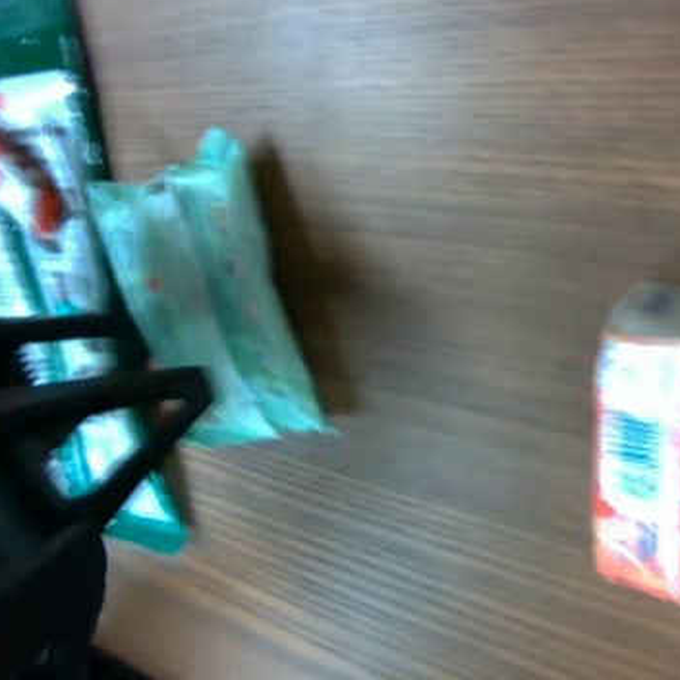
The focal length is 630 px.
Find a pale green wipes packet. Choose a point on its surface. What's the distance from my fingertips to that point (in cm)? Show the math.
Where the fingertips would meet: at (403, 561), depth ≈ 9.5 cm
Pale green wipes packet: at (182, 228), depth ≈ 25.0 cm
Ahead = object depth - fingertip depth = 25.0 - 9.5 = 15.5 cm
Right of the fingertips ≈ -8.9 cm
Down from the fingertips ≈ -7.6 cm
Straight-line distance = sqrt(ahead^2 + right^2 + down^2) = sqrt(15.5^2 + (-8.9)^2 + (-7.6)^2) = 19.4 cm
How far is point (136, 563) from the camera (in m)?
0.400
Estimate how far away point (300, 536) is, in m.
0.313
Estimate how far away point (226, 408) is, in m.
0.271
